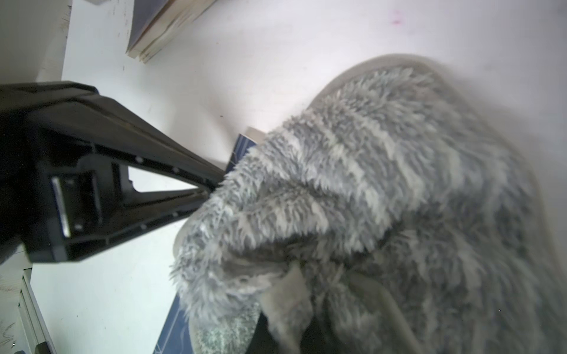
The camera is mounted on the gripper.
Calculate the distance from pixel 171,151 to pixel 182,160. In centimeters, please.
0.7 centimeters
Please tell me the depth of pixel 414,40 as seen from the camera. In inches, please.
3.0 inches
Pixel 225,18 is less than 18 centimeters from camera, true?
yes
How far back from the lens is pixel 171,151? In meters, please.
0.100 meters
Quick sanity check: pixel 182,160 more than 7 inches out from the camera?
no
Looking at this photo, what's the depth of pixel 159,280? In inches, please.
6.3 inches
